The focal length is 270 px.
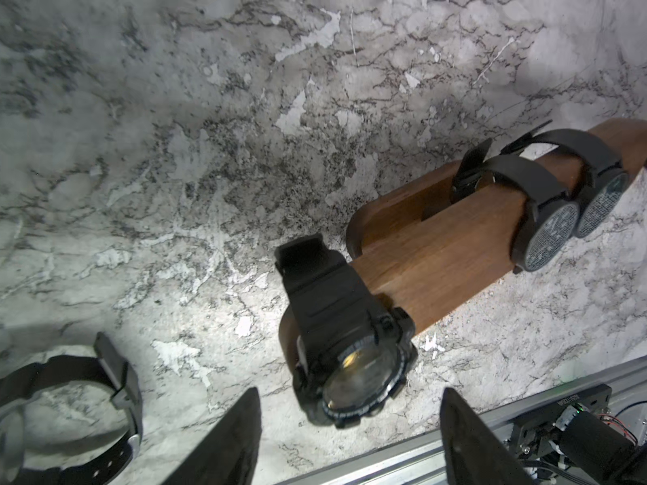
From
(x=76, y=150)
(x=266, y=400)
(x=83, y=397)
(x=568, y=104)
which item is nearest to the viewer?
(x=76, y=150)

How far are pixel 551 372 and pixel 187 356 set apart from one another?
0.411 m

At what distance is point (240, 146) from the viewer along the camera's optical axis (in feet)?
0.533

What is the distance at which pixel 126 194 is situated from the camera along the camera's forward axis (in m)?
0.152

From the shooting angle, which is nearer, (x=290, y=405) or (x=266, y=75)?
(x=266, y=75)

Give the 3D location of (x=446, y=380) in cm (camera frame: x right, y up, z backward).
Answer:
(12.3, -12.9, -25.9)

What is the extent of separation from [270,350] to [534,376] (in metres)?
0.326

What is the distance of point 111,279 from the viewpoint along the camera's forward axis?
158 mm

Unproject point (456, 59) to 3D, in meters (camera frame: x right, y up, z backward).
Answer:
(0.097, 0.124, -0.190)

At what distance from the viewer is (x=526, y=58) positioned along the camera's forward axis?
208 millimetres

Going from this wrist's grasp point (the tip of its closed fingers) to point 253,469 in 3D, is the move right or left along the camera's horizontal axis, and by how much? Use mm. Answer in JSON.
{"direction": "left", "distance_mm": 30}

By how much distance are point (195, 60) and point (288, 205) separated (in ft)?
0.280

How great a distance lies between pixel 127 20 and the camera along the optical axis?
0.451ft

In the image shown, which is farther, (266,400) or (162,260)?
(266,400)

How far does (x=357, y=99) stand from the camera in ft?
0.578

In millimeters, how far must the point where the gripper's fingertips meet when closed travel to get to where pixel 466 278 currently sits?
79

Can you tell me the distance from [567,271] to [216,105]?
0.372 meters

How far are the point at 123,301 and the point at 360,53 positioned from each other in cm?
19.7

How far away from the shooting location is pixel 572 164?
5.31 inches

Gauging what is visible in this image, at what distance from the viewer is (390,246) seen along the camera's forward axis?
119 millimetres

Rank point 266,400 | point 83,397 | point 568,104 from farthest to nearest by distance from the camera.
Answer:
point 568,104
point 266,400
point 83,397

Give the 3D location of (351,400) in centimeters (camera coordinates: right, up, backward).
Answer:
(1.1, -5.5, -9.9)

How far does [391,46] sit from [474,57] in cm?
7.0

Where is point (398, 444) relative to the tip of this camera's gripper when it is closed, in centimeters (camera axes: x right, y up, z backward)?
(6.6, -13.3, -16.2)

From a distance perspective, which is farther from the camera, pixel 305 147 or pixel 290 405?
pixel 290 405

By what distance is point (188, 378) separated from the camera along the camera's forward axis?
182 mm

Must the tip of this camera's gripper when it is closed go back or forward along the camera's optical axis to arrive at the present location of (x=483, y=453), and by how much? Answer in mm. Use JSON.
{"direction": "back", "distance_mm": 33}
